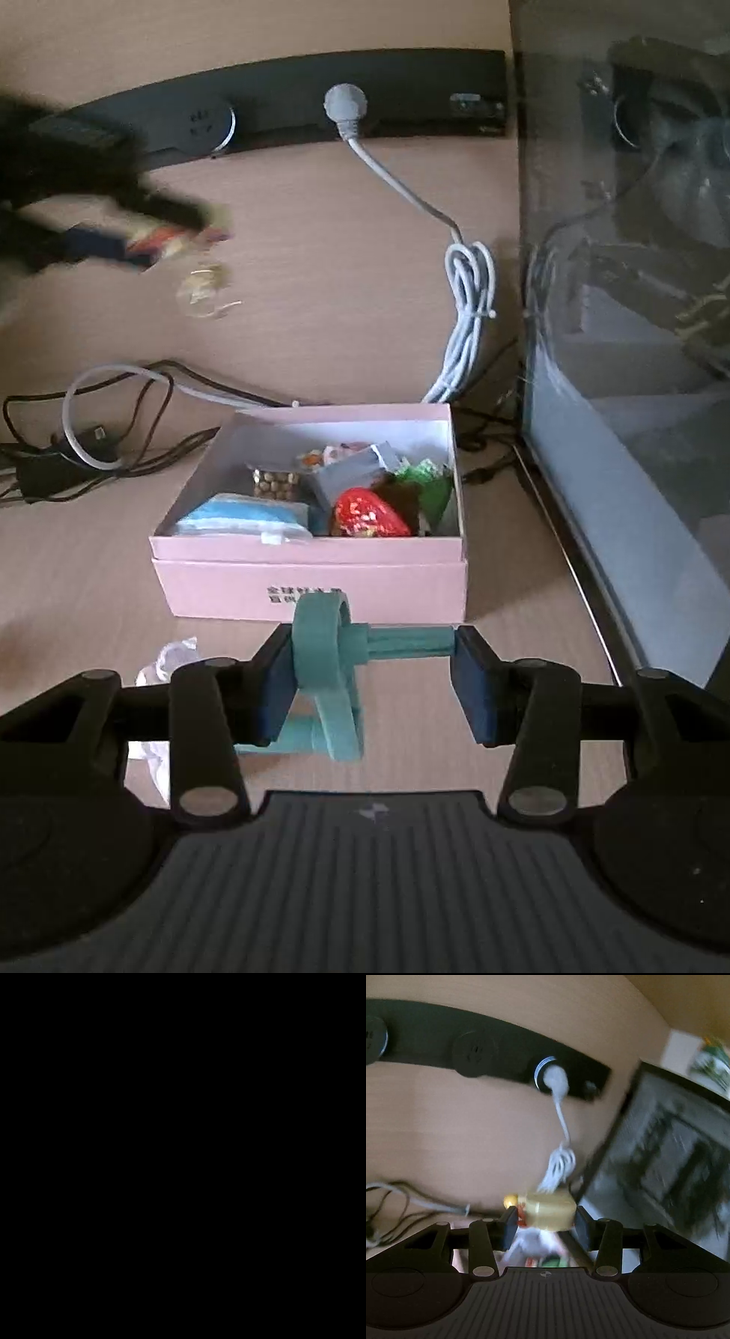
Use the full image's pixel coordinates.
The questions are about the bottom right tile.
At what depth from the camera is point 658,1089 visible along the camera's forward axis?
0.998 feet

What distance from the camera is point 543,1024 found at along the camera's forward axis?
0.941 feet

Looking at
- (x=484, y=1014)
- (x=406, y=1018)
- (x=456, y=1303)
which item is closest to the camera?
(x=456, y=1303)

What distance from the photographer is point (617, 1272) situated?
0.060 m

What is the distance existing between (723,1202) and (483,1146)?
1.327 feet

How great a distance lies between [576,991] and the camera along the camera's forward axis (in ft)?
0.886

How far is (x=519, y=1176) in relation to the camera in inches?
17.52

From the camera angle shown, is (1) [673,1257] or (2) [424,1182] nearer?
(1) [673,1257]

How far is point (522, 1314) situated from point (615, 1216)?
0.369m

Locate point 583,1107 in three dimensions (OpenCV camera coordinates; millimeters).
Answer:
(75, -104, 432)

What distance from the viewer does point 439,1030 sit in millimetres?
214

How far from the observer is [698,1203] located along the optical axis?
253 mm

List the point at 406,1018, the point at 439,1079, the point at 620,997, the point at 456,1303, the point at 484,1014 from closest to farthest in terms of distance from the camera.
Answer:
the point at 456,1303 < the point at 406,1018 < the point at 484,1014 < the point at 439,1079 < the point at 620,997

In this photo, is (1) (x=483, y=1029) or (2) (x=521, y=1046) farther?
(2) (x=521, y=1046)

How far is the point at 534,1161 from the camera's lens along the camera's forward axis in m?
0.445

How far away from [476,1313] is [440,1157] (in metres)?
0.335

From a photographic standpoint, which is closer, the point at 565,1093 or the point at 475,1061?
the point at 475,1061

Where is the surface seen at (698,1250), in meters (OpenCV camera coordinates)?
(0.059, 0.036, 0.061)

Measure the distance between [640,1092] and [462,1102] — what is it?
0.296 meters

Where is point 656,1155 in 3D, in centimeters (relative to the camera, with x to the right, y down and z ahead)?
(17.9, -0.3, 31.4)

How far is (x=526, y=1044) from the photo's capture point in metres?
0.287

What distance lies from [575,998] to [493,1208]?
454 millimetres

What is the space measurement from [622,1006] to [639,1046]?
0.346 feet
